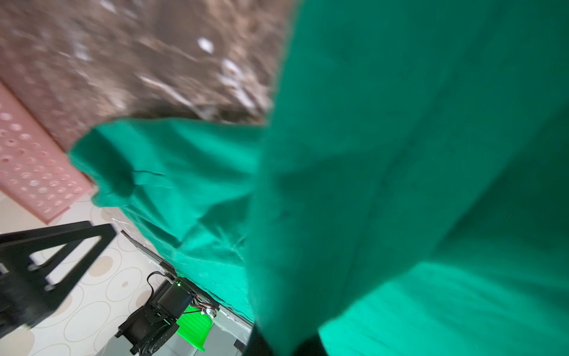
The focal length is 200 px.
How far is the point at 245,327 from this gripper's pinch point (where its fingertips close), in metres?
0.462

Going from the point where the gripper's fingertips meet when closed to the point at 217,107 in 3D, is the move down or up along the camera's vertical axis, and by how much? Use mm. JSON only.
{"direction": "up", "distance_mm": 79}

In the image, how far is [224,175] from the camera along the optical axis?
10.7 cm

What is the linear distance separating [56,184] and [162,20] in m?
0.417

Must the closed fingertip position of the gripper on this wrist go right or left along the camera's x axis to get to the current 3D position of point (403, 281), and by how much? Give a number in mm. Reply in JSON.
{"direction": "right", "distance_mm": 52}

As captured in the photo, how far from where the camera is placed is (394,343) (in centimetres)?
12.6

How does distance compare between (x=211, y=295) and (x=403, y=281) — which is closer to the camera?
(x=403, y=281)

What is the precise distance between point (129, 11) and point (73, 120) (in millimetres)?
188

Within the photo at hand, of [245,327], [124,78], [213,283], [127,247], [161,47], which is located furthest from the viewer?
[127,247]

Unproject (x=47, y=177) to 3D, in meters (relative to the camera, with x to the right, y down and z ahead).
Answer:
(-0.372, 0.001, 0.313)

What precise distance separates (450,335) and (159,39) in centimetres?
17.5

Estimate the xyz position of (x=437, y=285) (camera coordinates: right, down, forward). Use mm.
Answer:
(61, 40, 79)

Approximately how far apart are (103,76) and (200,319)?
0.973 m

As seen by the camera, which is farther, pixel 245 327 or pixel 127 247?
pixel 127 247

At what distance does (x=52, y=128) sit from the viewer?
0.893 ft

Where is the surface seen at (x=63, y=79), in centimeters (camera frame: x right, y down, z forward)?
(-17.0, -7.1, 15.4)

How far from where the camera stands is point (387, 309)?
0.105 m

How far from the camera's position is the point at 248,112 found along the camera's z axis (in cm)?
7.9

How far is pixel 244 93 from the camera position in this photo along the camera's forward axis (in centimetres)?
7.5

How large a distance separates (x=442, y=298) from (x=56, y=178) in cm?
49.9

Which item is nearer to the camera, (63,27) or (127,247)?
(63,27)

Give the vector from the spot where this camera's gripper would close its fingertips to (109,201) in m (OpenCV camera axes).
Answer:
(-0.178, -0.027, 0.108)

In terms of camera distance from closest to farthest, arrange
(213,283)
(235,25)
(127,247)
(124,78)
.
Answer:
1. (235,25)
2. (124,78)
3. (213,283)
4. (127,247)

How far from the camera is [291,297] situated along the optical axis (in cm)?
8.1

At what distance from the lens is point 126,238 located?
647 millimetres

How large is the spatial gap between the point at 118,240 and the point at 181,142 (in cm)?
72.6

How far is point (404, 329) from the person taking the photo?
0.108m
